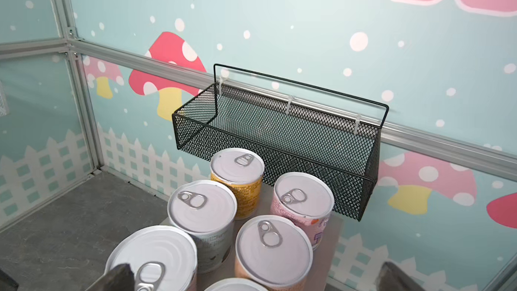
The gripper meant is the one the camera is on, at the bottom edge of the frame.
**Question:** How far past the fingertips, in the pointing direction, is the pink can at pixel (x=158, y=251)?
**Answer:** approximately 9.8 cm

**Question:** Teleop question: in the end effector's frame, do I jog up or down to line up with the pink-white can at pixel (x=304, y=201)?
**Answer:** down

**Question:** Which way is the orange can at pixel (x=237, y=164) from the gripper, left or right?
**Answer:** left

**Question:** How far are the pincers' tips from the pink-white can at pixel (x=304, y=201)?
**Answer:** approximately 21.4 cm

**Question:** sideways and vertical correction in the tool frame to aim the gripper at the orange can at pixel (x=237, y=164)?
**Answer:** 2.1 cm left, then 9.6 cm down

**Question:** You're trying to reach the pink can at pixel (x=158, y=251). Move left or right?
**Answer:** left

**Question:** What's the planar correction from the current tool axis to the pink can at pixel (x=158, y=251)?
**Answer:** 8.5 cm left, then 9.9 cm down

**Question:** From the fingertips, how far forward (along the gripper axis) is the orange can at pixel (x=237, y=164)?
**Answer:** approximately 22.9 cm

